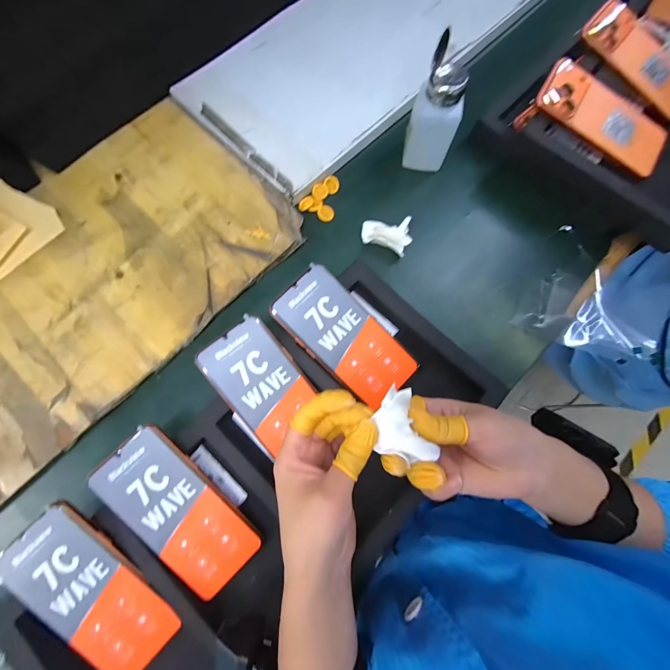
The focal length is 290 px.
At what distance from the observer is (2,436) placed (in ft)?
1.08

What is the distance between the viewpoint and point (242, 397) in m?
0.29

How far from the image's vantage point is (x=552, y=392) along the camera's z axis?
1032 millimetres

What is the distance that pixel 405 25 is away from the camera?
1.449 feet

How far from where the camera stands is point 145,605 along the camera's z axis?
10.66 inches

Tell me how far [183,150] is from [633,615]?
1.953 ft

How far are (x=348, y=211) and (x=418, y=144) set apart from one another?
0.12m

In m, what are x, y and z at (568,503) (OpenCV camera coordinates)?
(0.177, 0.127, 0.223)

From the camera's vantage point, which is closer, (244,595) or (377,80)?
(244,595)

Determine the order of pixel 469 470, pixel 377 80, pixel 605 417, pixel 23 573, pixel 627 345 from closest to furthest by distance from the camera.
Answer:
pixel 469 470, pixel 23 573, pixel 627 345, pixel 377 80, pixel 605 417

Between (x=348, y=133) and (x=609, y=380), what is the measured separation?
2.149 ft

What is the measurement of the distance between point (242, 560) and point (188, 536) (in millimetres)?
56

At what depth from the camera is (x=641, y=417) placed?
93.3cm

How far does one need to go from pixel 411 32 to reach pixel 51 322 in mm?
631

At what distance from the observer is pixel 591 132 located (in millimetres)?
344

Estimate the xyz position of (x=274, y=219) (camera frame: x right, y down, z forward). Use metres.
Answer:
(-0.076, -0.146, 0.371)

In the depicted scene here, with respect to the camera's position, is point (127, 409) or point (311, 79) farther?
point (311, 79)

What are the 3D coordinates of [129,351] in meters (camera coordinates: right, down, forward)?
(-0.236, 0.019, 0.339)

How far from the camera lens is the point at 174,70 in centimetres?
40.2

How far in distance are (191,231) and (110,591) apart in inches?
14.96

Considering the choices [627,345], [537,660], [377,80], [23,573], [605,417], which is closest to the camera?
[537,660]

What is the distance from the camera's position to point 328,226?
1.263ft

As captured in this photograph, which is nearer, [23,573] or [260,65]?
[23,573]
